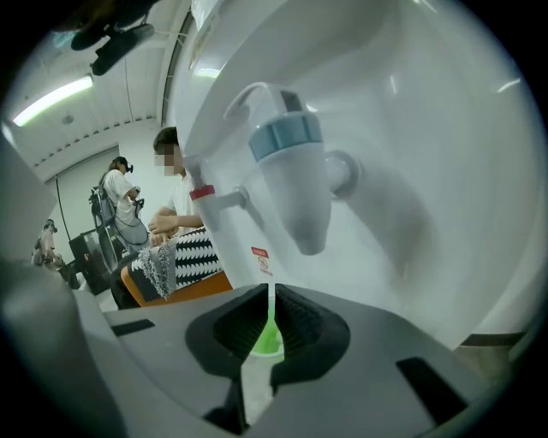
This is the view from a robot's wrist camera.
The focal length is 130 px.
Q1. Estimate the true distance between the spot at pixel (209,257) and the spot at pixel (245,190). Give it in metres. Use a full sentence.
A1. The distance separating the spot at pixel (209,257) and the spot at pixel (245,190) is roughly 0.449 m.

Q2. Point to a red tap. (Use not visible if it's out of view.)
A2. (200,192)

